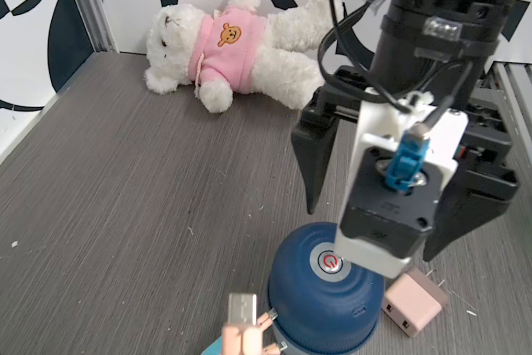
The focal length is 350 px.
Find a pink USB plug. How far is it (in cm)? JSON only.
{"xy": [415, 299], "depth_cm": 32.3}
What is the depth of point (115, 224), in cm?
43.0
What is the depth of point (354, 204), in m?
0.147
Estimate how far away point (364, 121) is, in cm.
19.0
